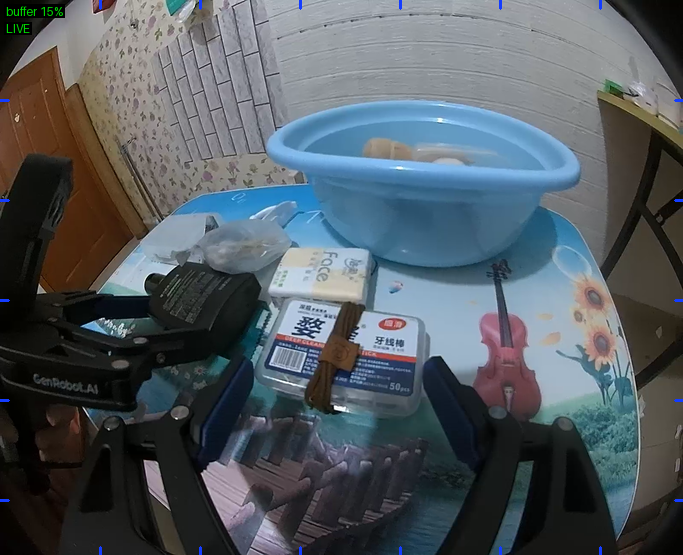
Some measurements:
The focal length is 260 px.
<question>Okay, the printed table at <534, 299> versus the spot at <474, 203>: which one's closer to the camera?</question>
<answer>The spot at <474, 203>.</answer>
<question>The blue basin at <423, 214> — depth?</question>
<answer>13.7 cm.</answer>
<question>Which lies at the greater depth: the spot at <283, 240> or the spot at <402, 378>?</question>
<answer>The spot at <283, 240>.</answer>
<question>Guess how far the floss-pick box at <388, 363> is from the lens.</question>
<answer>11.4 cm.</answer>
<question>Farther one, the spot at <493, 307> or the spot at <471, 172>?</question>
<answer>The spot at <493, 307>.</answer>
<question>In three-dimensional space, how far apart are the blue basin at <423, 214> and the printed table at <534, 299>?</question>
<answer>11.0 cm.</answer>
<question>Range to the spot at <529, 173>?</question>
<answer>8.8 cm.</answer>
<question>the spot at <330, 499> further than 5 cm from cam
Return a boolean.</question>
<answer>True</answer>
